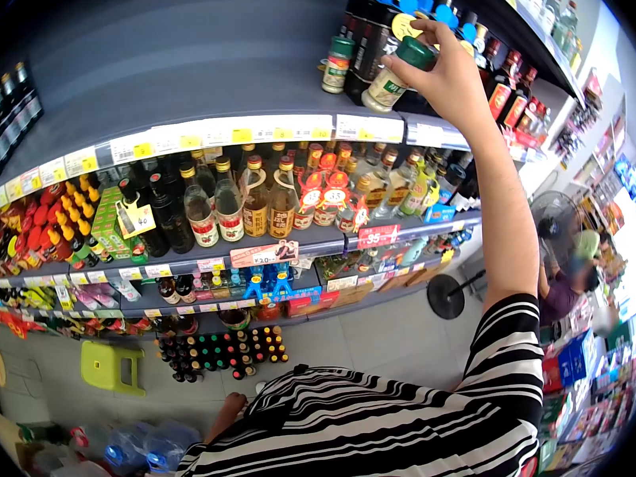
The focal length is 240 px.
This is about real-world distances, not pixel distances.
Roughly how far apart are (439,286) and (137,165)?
6.193 feet

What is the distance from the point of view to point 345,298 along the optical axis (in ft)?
4.10

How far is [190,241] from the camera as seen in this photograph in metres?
0.57

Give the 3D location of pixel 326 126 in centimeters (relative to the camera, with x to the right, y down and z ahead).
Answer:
(1.4, -17.0, 34.3)

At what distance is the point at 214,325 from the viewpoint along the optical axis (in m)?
1.24

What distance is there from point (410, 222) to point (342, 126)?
0.53 m

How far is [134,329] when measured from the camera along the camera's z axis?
97.0cm

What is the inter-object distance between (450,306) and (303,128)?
189.0 cm

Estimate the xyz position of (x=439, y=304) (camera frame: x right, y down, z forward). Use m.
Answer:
(0.955, 0.517, 1.700)

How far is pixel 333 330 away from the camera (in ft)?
4.94

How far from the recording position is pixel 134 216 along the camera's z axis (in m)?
0.41

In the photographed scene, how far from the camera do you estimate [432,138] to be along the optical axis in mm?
413

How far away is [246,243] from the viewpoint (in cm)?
62.9

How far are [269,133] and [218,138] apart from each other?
73 mm

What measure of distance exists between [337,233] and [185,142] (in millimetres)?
504

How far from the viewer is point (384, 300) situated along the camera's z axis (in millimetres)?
1536

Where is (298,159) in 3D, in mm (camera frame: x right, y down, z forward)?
(-48, -203, 604)
